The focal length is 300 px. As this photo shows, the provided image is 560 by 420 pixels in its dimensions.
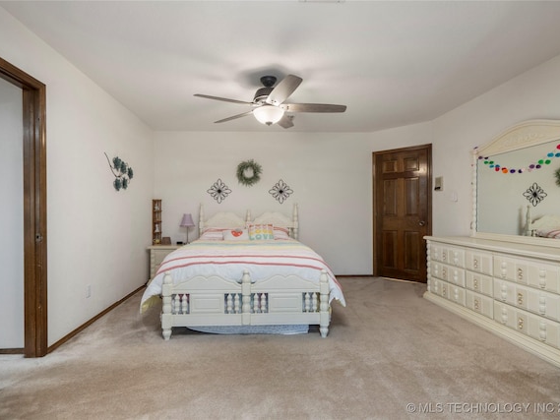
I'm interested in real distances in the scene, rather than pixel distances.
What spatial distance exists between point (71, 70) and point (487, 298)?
14.7 ft

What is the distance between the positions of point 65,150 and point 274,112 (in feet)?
6.27

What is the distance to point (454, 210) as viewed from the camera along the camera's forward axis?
13.8 feet

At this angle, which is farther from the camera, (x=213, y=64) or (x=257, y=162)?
(x=257, y=162)

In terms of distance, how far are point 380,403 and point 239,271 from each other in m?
1.52

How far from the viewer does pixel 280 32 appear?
2.27 meters

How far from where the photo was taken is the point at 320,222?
525 cm

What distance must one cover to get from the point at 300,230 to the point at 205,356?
311 cm

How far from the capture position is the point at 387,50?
257 centimetres

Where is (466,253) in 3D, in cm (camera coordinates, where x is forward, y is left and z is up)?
(325, -198, -46)

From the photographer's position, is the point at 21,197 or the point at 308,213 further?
the point at 308,213

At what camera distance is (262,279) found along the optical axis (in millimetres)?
2787

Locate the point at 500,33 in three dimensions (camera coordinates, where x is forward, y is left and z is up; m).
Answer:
(2.36, -1.69, 1.35)

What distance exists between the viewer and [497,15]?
2.13m

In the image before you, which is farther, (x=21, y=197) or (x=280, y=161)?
(x=280, y=161)

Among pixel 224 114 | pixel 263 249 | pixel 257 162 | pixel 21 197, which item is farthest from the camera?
pixel 257 162

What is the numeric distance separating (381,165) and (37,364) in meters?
5.03

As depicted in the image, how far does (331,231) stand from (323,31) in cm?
348

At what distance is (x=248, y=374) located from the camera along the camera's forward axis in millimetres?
2098

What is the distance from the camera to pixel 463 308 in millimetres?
3279

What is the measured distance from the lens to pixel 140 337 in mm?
2695

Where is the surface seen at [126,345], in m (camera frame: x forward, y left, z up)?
(2.53, 1.31, -1.16)

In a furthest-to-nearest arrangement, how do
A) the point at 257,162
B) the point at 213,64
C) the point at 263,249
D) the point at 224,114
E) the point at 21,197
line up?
the point at 257,162 > the point at 224,114 > the point at 263,249 > the point at 213,64 > the point at 21,197
